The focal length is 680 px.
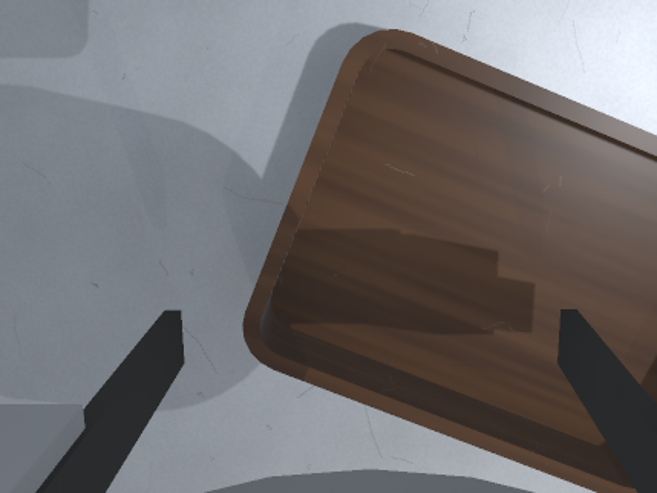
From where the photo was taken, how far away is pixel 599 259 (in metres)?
0.157

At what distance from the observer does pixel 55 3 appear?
5.97 inches

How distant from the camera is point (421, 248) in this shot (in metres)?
0.159

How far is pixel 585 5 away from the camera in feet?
0.470

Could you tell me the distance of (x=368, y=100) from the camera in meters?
0.150

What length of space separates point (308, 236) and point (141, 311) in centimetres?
4.7

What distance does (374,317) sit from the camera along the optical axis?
16.5cm

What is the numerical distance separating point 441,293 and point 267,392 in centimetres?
5.2

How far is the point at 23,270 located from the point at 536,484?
14.1 cm

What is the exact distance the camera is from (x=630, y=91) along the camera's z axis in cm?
14.8

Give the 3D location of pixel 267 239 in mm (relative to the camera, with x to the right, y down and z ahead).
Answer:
(-15, -2, 164)

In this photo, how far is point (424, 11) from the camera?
0.480 feet

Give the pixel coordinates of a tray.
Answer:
(506,242)

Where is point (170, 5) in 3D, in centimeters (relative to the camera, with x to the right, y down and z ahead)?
(-3.5, -5.4, 15.0)
